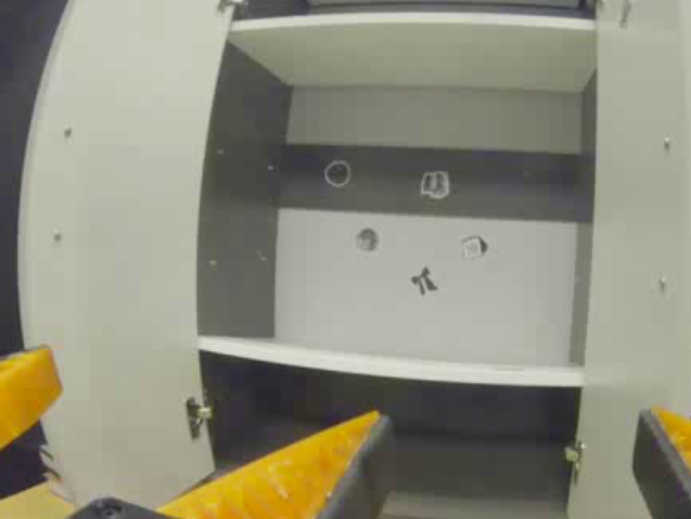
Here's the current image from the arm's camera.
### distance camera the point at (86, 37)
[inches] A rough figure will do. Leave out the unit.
15

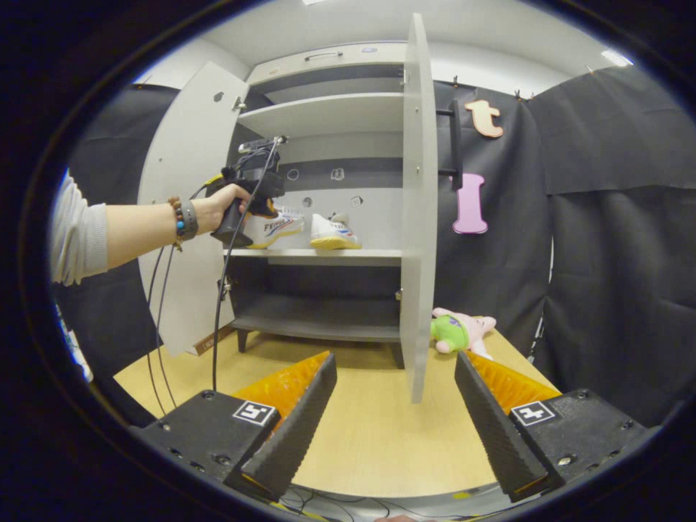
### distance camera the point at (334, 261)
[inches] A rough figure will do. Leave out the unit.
30

